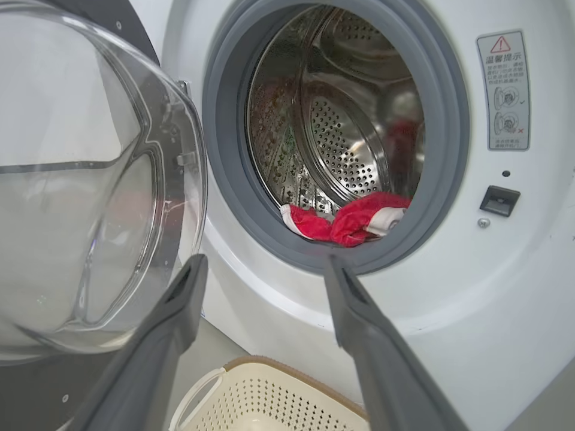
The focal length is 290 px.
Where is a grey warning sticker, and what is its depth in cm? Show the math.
Pixel: (504, 90)
Endpoints: (499, 33), (512, 150)
Apparent size = √((512 - 499)² + (150 - 33)²) = 118 px
Real size ≈ 8.3 cm
Distance = focal length × real size / apparent size = 290 × 8.3 / 118 = 20.4 cm
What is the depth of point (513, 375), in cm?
26.9
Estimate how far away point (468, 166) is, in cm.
24.3
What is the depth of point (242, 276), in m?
0.525
